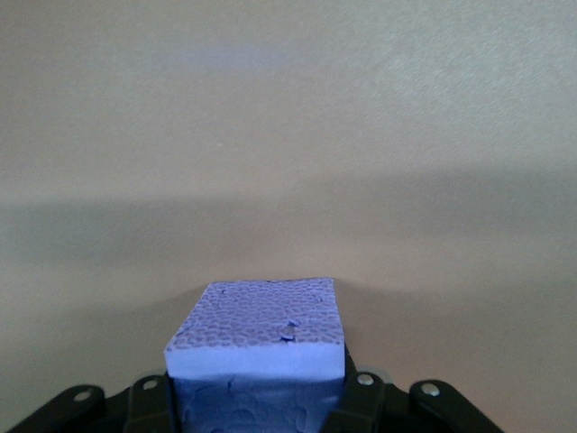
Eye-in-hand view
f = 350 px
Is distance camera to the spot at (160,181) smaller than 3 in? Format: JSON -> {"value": false}
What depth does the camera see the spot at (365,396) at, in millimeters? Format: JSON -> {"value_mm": 103}
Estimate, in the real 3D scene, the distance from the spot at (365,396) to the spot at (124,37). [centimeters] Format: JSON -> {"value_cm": 16.8}
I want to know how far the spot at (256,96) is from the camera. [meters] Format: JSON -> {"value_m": 0.153}
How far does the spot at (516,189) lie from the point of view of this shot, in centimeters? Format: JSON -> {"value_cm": 15.8}
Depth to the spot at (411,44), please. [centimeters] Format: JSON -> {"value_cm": 14.7}
